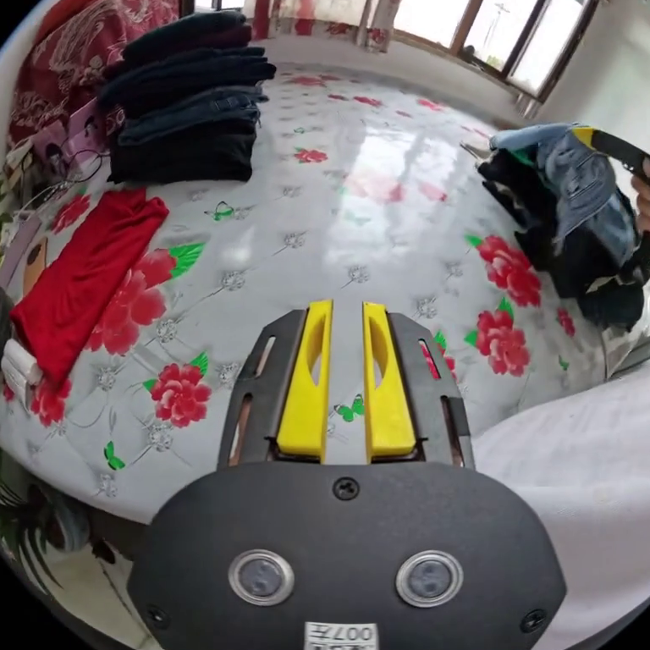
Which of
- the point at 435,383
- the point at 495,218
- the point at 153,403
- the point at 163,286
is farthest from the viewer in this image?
the point at 495,218

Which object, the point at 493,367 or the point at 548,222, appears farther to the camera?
the point at 548,222

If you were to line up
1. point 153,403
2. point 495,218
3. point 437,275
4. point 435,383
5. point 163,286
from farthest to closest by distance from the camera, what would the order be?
point 495,218 > point 437,275 > point 163,286 > point 153,403 > point 435,383

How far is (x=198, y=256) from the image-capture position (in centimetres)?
34.5

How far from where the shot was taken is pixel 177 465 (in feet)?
0.75

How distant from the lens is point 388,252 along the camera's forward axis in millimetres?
399

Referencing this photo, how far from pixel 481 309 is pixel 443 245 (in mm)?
153

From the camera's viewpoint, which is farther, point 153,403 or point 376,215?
point 376,215

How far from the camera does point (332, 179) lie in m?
0.47

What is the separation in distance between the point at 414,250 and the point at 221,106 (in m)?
0.52

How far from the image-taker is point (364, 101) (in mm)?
798

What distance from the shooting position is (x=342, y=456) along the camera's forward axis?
26.0cm

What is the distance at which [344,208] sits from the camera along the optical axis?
0.43 meters

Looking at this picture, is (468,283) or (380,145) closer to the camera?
(468,283)

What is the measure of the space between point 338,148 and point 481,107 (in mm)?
1900

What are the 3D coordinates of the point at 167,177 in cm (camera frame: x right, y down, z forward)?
(-36.1, -31.2, 39.8)

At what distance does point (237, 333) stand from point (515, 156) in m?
1.05

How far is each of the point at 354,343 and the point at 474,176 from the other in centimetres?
76.8

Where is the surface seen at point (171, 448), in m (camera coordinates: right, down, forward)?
(-0.189, 0.153, 0.236)

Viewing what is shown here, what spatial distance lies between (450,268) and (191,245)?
1.541 ft

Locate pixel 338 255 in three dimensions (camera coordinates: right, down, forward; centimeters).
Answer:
(2.1, -11.5, 38.1)

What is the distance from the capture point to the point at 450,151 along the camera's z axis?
0.68 metres

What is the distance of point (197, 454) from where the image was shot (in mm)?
241
